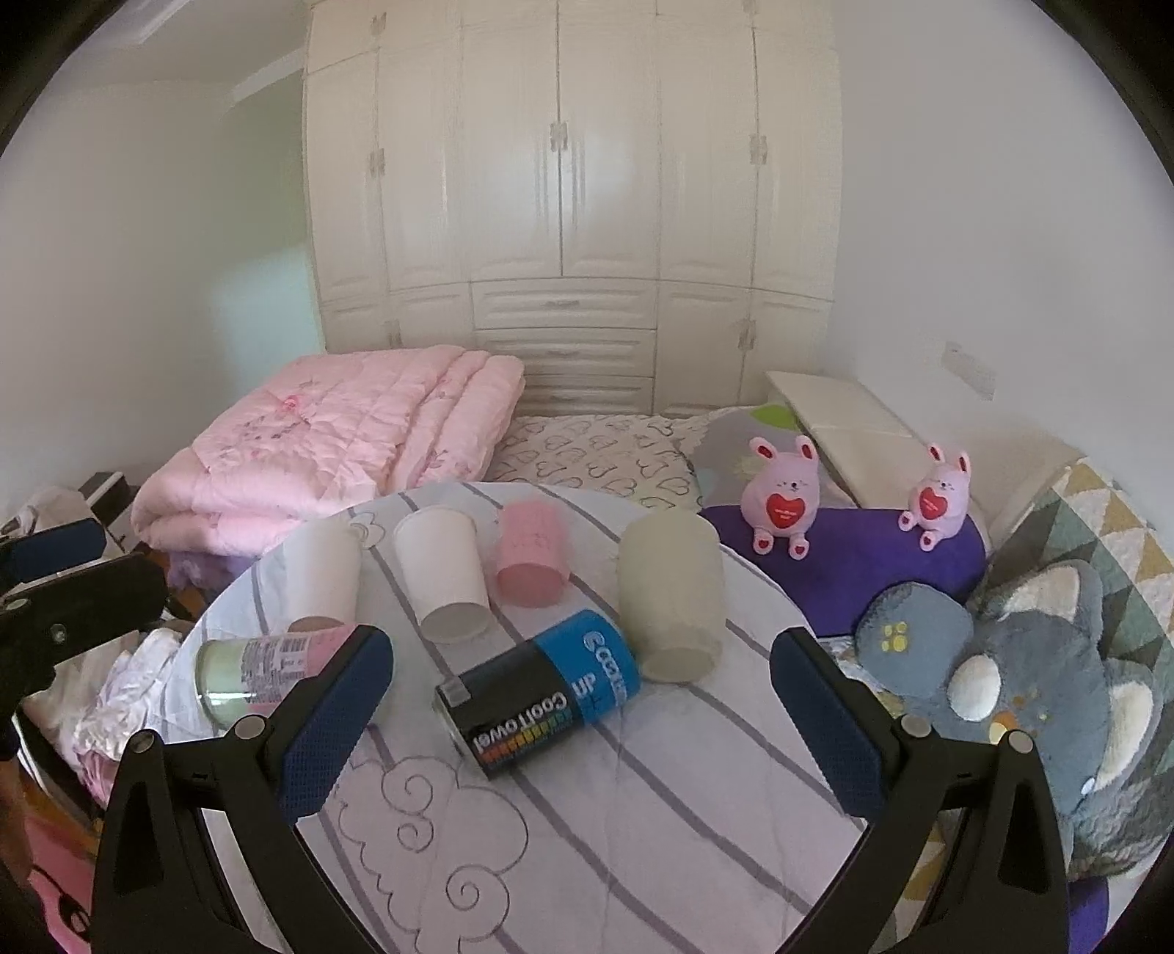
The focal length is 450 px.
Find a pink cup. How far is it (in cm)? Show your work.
Pixel: (532, 548)
Edges: (533, 499), (533, 606)
Apparent size = 606 − 499 = 107 px
Actual size ≈ 8.3 cm
Depth = focal length × actual size / apparent size = 450 × 8.3 / 107 = 34.9 cm
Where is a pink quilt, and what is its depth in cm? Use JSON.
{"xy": [336, 432], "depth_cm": 97.7}
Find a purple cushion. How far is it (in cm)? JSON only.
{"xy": [862, 555], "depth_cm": 59.9}
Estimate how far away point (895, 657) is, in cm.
53.3
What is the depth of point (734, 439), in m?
1.163
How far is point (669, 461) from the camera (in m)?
1.325
